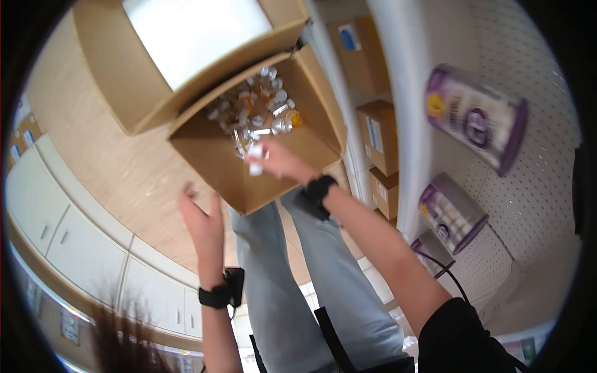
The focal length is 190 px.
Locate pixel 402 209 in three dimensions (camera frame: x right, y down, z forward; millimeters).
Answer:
(270, 48, 432)

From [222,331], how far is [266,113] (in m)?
0.631

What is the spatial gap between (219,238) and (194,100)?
11.40 inches

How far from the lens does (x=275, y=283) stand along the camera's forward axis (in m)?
0.405

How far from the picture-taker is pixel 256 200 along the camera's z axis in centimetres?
47.8

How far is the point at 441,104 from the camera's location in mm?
199

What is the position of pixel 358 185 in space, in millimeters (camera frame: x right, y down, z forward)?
(260, -22, 773)

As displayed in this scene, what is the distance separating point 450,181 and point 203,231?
0.500 metres

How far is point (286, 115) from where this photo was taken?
68.3 centimetres

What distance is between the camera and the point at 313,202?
0.978 feet

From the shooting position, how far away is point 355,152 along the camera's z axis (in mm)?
658

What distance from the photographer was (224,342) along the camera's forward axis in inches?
8.01

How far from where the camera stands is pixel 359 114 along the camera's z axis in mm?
580

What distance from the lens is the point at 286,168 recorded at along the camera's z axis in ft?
1.039

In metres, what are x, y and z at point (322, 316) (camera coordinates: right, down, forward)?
(0.051, 0.243, 0.309)
